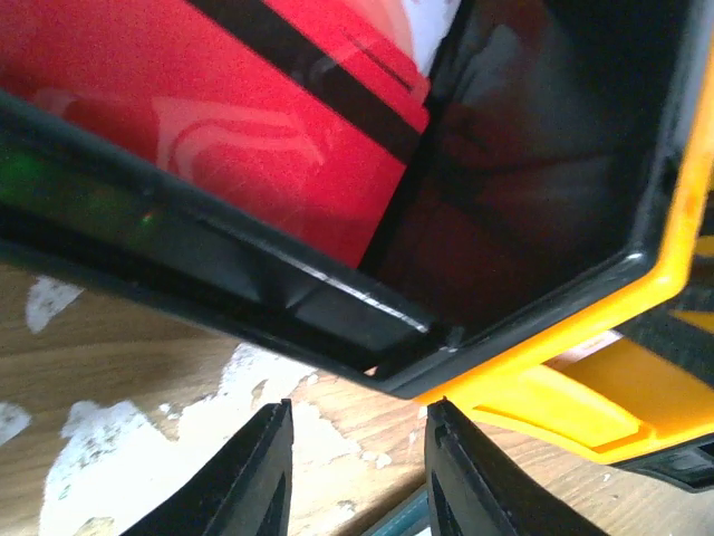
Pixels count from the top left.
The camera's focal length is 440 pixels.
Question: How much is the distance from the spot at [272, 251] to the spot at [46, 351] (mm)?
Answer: Around 61 millimetres, point to point.

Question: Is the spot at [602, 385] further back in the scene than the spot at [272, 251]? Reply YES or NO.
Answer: YES

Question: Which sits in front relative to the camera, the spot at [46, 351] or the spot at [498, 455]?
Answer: That would be the spot at [498, 455].

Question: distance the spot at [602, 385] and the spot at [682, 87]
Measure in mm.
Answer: Approximately 117 millimetres.

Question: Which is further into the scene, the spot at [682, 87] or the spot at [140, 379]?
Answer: The spot at [140, 379] is deeper.

